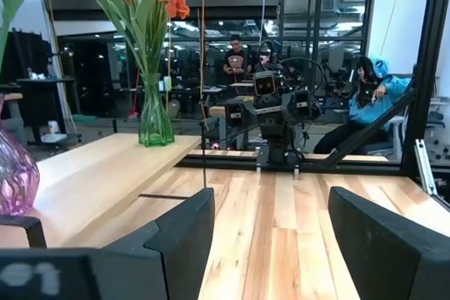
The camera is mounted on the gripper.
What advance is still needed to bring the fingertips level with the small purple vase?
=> About 12.0cm
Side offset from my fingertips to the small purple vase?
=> 22.4cm left
